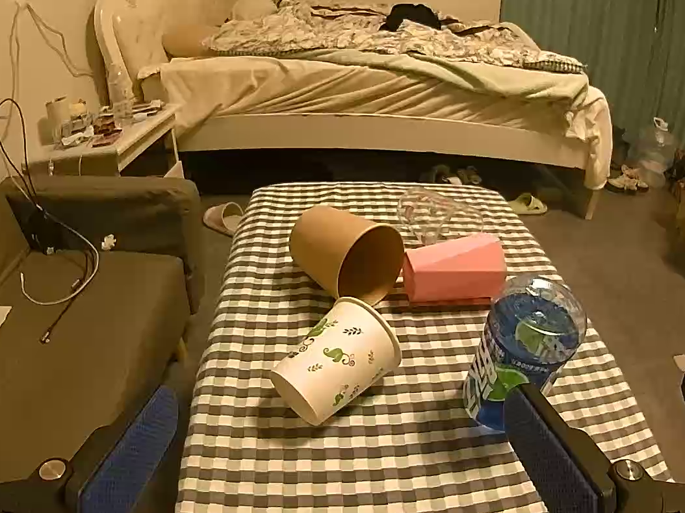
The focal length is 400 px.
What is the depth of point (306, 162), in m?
1.771
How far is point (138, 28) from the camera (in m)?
1.265
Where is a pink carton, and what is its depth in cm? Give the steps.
Position in the image: (464, 268)
Edge pixels: (450, 240), (457, 300)
Span in the image = √((457 - 450)² + (300 - 240)²) = 60 px
Real span ≈ 5.9 cm
Distance = focal length · real span / span in the image = 400 · 5.9 / 60 = 39.3 cm
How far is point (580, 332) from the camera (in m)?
0.236
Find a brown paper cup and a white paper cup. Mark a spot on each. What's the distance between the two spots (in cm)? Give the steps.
Brown paper cup: at (345, 245), depth ≈ 34.1 cm
White paper cup: at (352, 347), depth ≈ 27.4 cm
Gap in the image plane ≈ 7.6 cm
Depth gap = 34.1 - 27.4 = 6.7 cm
Straight-line distance = √(gap in the image plane² + depth gap²) = √(7.6² + 6.7²) = 10.1 cm
